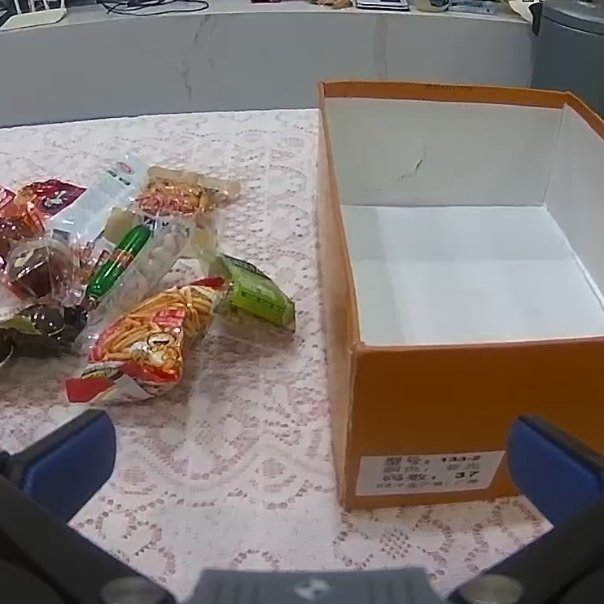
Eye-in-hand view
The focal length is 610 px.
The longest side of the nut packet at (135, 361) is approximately 4.2 inches.
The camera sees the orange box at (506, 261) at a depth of 18.0 inches.
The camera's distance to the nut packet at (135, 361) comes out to 12.2 inches.
